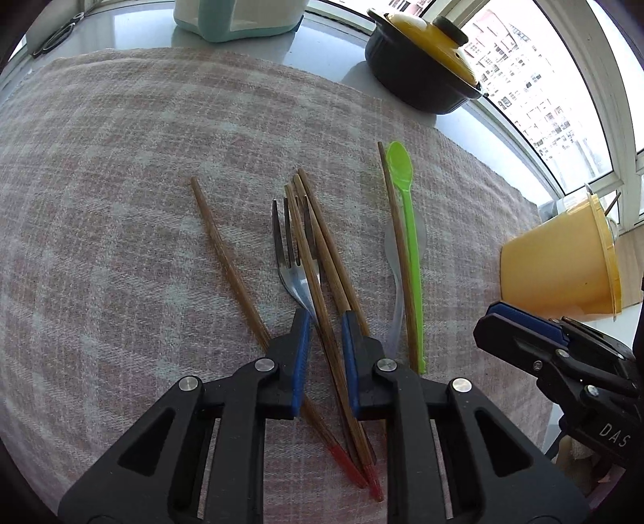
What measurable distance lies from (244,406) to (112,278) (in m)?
0.102

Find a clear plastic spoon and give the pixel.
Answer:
(396,274)

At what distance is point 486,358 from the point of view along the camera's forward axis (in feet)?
0.601

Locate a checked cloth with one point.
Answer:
[120, 181]

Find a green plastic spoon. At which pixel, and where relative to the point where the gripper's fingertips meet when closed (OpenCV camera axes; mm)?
[406, 209], offset (61, -68, 43)

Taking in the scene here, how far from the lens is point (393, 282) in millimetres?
163

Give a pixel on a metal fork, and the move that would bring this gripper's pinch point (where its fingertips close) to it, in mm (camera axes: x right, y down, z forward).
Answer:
[294,277], offset (-16, -22, 6)

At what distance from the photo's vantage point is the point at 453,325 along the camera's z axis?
176 mm

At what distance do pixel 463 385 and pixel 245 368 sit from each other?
0.240 feet

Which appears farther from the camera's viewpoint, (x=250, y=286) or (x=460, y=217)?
(x=460, y=217)

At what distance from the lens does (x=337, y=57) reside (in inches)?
9.31

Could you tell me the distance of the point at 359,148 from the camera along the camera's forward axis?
18.8 cm

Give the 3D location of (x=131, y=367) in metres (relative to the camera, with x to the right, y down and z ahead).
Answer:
(-0.098, 0.058, 0.088)

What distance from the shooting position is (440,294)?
0.178 metres

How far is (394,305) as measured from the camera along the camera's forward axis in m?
0.158

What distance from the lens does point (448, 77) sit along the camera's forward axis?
18.8cm

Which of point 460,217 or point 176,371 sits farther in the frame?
point 460,217

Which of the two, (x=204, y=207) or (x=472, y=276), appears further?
(x=472, y=276)

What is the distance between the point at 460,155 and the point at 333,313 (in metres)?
0.261

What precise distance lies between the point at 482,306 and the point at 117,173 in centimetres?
31.1

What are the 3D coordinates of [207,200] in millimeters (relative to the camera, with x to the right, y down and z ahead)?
(-66, -31, 129)
